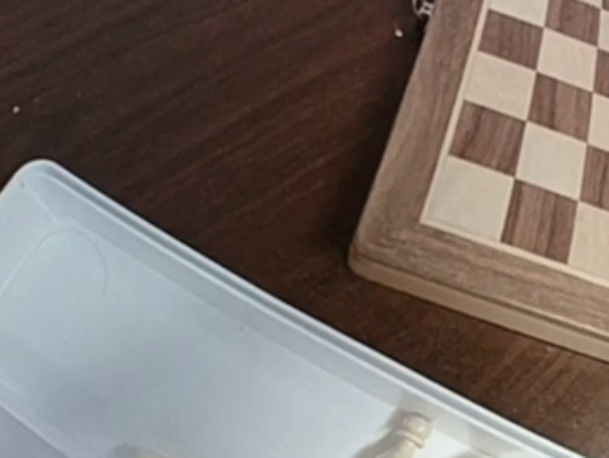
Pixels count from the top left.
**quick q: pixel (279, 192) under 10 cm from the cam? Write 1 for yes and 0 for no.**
0

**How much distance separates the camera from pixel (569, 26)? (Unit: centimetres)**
~28.1 cm

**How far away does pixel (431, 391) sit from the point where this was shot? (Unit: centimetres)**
~19.6 cm

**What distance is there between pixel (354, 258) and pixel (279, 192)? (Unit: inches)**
~2.0 in

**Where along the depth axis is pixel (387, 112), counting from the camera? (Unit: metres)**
~0.286 m

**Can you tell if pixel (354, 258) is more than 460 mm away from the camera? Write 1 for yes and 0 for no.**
0

